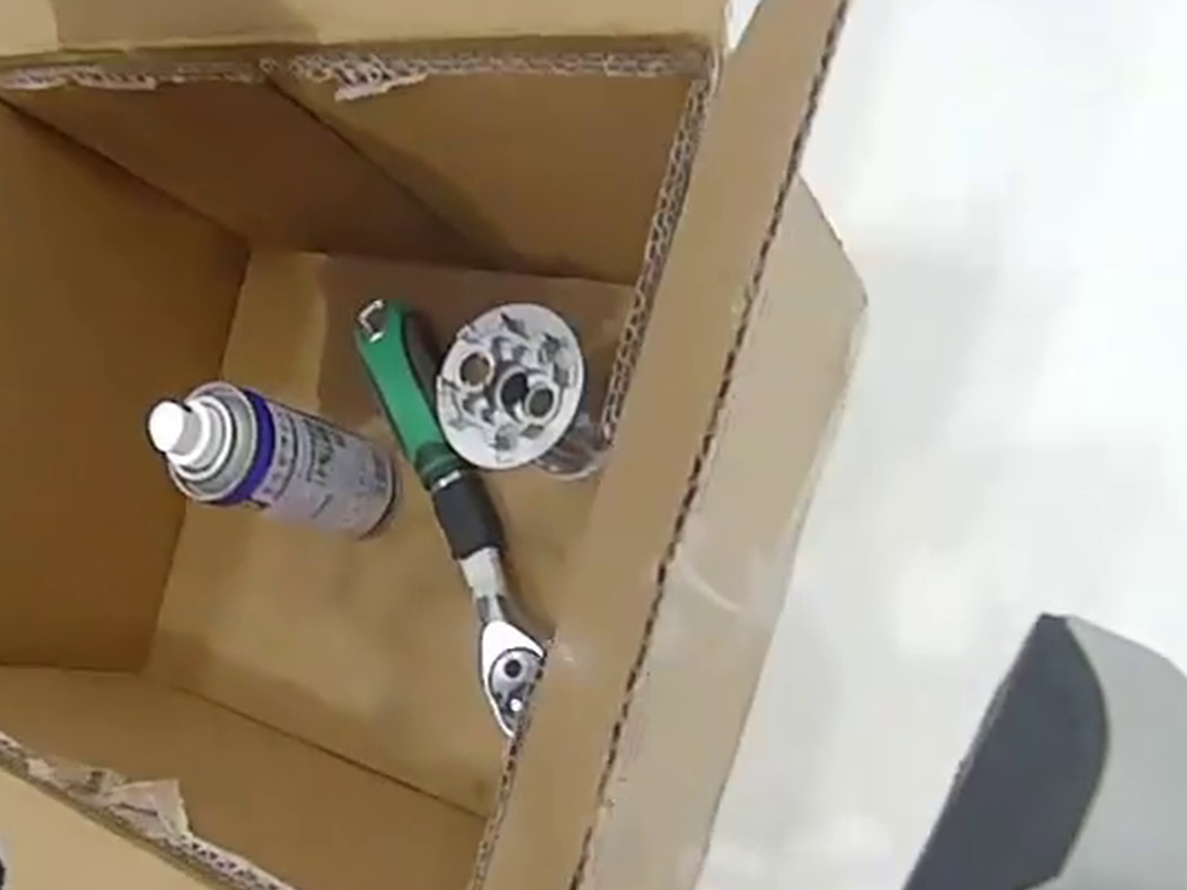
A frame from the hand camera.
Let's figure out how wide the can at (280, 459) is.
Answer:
41 millimeters
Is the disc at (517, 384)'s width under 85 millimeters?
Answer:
yes
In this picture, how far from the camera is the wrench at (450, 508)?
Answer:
423 millimeters
